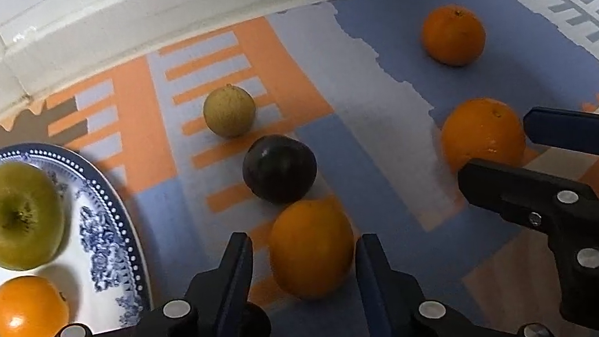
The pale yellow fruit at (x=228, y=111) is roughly 2.5 cm across.
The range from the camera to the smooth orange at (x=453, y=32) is 19.0 cm.
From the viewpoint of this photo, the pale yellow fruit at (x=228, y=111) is 16.5 cm away.
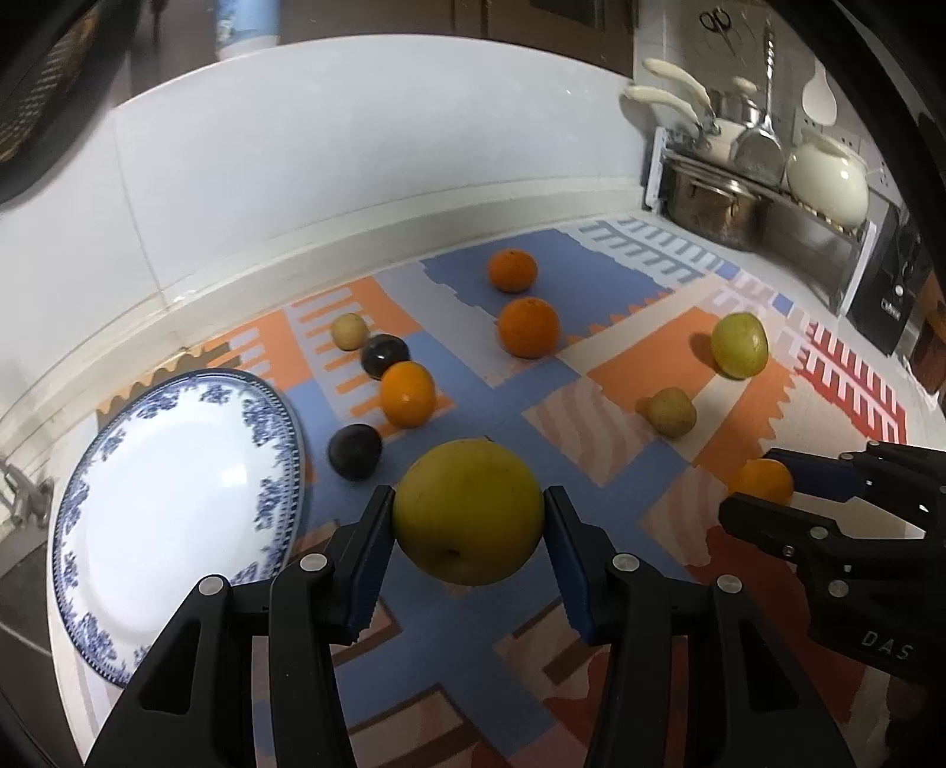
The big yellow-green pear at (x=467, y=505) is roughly 4.5 cm across.
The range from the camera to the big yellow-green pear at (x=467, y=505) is 9.7 cm.
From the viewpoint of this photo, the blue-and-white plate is 15.8 cm away.
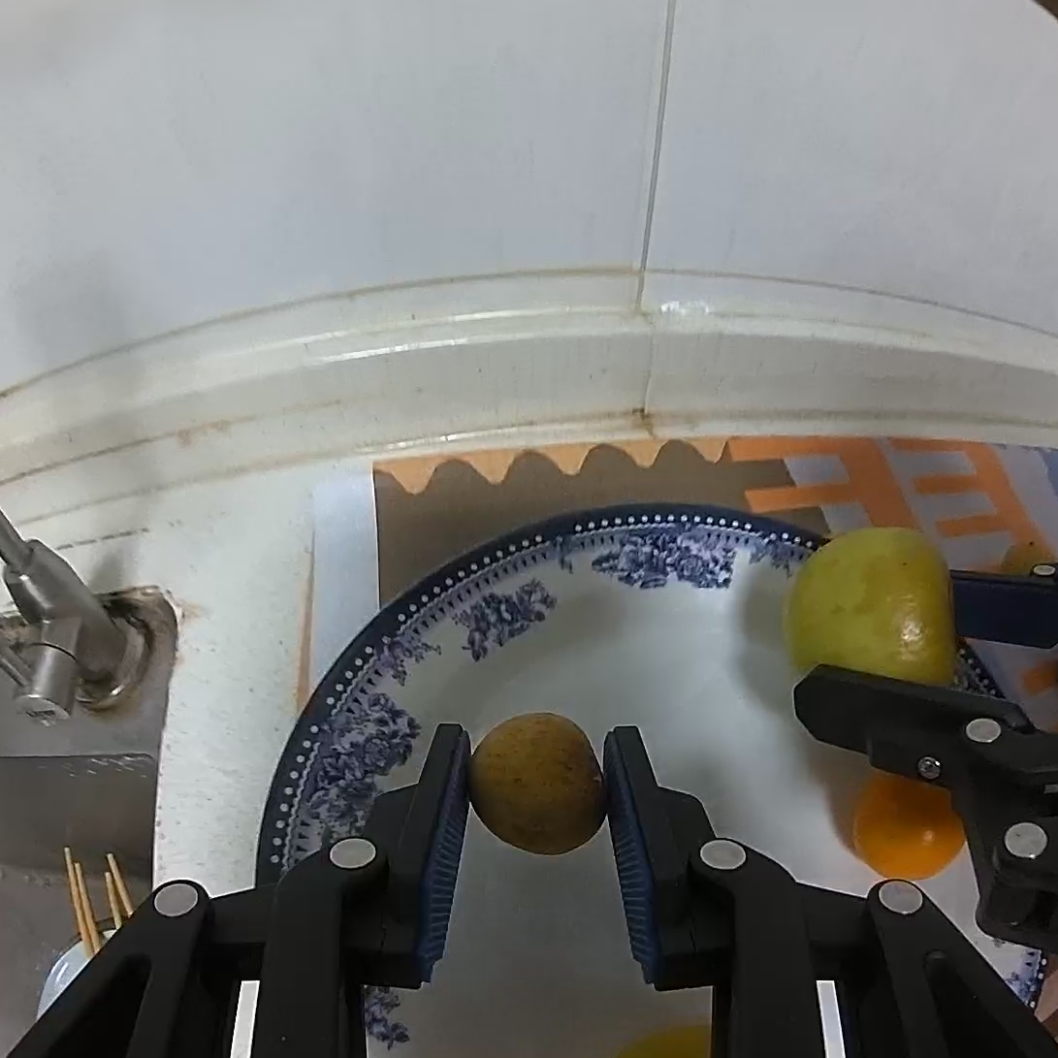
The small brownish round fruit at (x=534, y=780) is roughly 2.5 cm across.
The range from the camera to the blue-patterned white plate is 17.2 cm.
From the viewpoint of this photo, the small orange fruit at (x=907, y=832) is 11.2 cm away.
